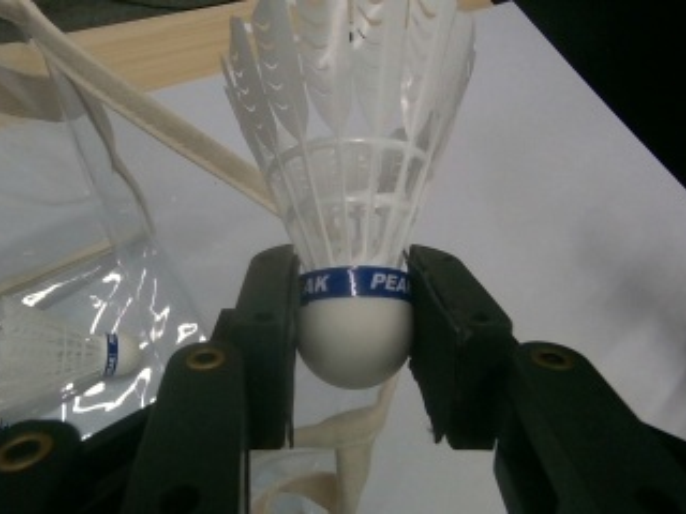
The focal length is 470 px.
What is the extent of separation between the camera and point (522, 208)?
0.480m

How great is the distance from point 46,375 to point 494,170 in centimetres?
43.3

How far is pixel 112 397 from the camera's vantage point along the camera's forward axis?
0.926 ft

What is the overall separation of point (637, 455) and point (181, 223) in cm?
33.5

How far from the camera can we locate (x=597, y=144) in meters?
0.567

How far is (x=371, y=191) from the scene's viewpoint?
8.1 centimetres

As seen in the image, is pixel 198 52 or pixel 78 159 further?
pixel 198 52

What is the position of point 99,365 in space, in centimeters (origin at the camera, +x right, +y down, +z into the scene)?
(-15.4, 6.8, 28.1)

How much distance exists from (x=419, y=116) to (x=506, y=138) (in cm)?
47.5

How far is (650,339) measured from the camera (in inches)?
18.36

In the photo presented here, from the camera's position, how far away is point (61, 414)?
268mm

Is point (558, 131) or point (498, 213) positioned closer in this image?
point (498, 213)

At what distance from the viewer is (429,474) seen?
33.7 cm

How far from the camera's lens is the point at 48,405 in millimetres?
269

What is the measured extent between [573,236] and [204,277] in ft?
1.211

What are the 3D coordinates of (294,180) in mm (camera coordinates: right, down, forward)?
(-9, -13, 82)

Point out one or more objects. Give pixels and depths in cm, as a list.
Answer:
- white feather shuttlecock (356, 204): 8.1 cm

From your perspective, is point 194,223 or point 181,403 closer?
point 181,403
